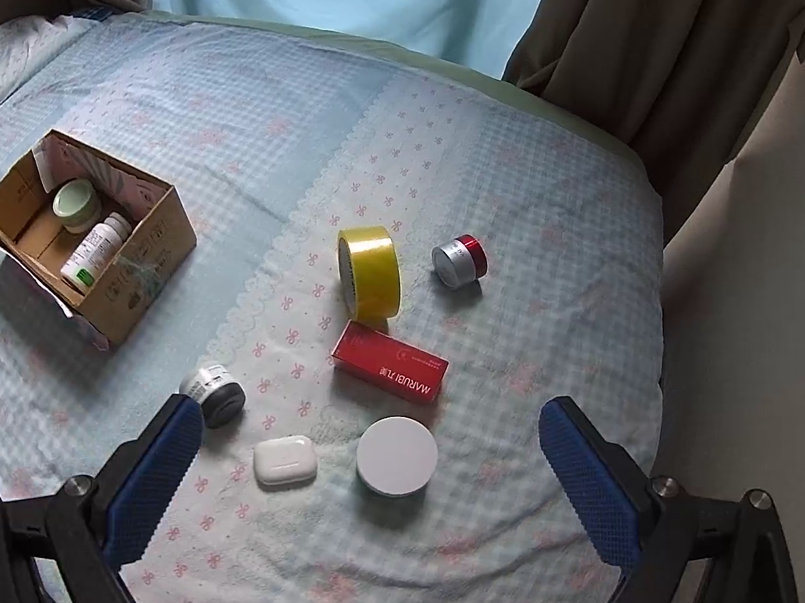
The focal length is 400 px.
Operator: If a robot asked for the item further left, in the camera's view, chose wrongly, which did it take, the yellow tape roll or the white pill bottle at column 89, row 260?
Robot: the yellow tape roll
Operator: If the yellow tape roll were pushed straight away from the white pill bottle at column 89, row 260, which way would it move from the camera's view, left or right?
Robot: right
